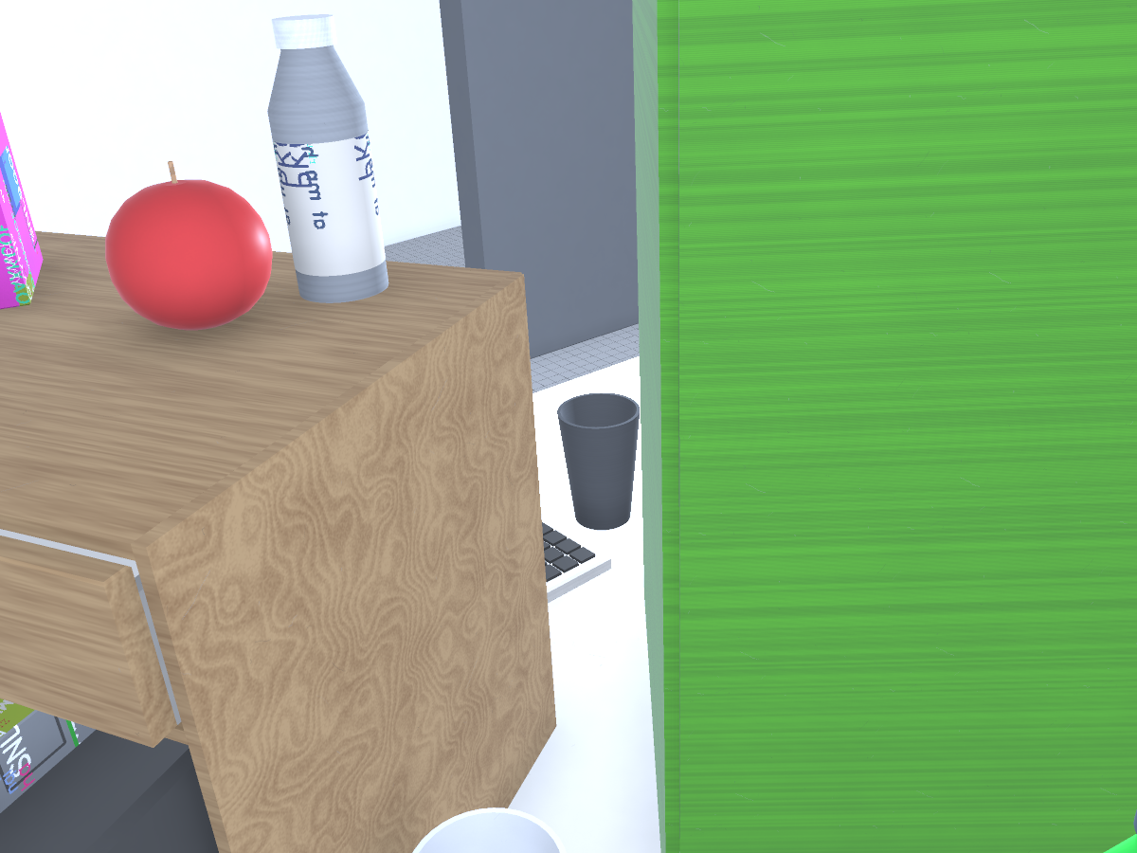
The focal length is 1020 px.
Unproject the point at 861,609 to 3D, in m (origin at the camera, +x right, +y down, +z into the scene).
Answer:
(0.132, 0.082, 0.458)

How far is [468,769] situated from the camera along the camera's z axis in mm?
589

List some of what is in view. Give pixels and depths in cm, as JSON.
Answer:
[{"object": "bottle", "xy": [325, 166], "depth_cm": 51.0}]

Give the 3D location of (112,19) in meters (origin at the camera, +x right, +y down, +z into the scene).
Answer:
(-1.445, -1.289, 3.224)

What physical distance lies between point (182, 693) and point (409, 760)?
0.610ft

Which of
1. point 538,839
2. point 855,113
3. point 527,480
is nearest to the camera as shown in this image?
point 855,113

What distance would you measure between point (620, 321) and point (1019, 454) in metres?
2.773

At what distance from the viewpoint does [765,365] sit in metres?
0.406

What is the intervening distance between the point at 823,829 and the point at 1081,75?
1.215 feet

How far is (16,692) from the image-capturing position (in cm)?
38.3

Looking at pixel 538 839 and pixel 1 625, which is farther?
pixel 538 839

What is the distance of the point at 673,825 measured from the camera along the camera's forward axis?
526 millimetres

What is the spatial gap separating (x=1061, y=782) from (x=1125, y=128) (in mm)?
317

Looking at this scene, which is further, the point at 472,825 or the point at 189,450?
the point at 472,825

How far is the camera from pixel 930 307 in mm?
393

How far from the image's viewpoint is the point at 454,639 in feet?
1.801

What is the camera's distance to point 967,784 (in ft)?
1.650

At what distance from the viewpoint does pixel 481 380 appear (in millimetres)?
538
